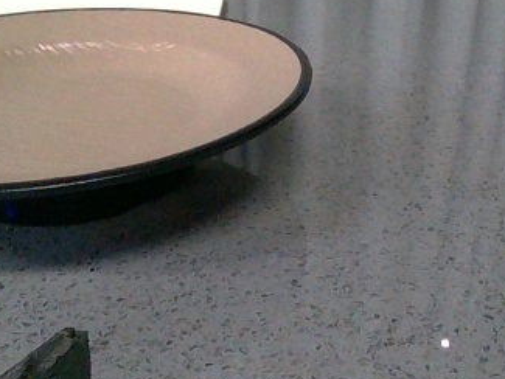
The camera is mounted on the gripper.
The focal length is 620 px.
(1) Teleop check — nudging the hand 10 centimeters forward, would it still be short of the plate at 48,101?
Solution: yes
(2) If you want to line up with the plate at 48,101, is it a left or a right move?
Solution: left
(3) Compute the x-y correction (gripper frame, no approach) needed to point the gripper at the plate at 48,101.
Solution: 12.9 centimeters left, then 4.3 centimeters down
